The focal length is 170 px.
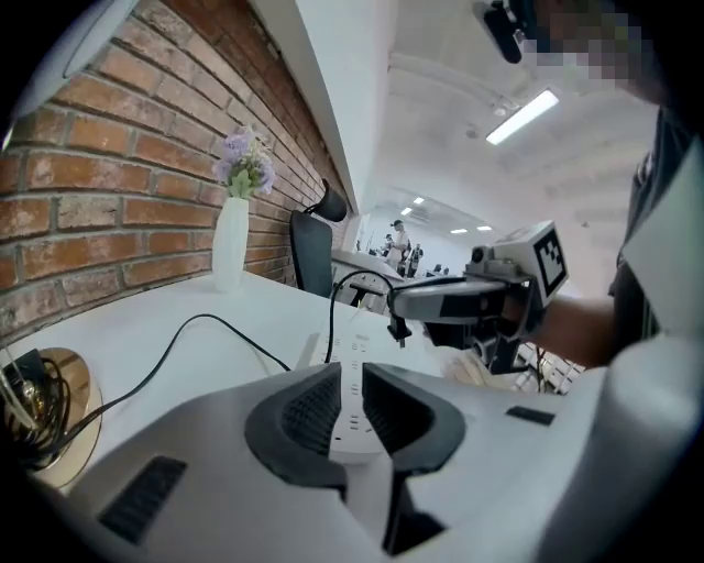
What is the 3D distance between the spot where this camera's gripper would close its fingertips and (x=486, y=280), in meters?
0.14

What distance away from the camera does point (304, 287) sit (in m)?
0.74

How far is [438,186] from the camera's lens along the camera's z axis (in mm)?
2578

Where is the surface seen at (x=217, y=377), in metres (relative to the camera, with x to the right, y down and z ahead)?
(-0.159, 0.114, 0.149)

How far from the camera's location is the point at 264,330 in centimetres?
26.7

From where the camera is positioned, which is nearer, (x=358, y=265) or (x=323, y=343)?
(x=323, y=343)

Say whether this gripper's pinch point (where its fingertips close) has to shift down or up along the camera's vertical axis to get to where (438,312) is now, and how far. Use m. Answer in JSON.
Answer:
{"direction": "up", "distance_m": 0.026}

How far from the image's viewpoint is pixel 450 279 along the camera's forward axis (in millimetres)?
180

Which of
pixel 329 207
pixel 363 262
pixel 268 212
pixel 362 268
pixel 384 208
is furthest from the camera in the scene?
pixel 384 208

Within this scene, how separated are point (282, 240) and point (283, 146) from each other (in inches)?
16.78

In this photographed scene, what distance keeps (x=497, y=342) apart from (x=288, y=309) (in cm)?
37.5

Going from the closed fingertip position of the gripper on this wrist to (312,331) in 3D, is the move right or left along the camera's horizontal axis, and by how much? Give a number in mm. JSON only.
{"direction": "left", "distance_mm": 83}

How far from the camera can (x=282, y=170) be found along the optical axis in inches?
22.89

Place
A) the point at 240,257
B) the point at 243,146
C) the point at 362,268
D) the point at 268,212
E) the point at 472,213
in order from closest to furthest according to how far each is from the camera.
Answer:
the point at 243,146
the point at 240,257
the point at 268,212
the point at 362,268
the point at 472,213

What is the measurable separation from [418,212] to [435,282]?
4560 mm

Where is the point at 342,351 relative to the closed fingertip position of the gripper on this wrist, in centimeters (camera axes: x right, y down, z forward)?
(-2.3, 6.3, 15.6)

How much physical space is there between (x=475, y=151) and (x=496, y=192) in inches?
35.21

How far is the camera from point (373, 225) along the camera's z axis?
13.849ft

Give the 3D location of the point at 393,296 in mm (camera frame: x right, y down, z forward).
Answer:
(39, 14, 154)

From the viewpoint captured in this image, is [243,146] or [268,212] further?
[268,212]

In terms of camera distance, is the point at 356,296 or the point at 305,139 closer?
the point at 305,139

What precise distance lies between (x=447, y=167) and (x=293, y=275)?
3.25m

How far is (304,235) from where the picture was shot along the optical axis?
742 mm

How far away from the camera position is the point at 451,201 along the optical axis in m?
2.62

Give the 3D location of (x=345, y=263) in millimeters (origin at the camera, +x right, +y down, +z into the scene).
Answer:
(-47, -159, 1418)

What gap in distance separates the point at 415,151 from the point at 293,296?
338.6 cm

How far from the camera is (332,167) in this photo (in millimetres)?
1122
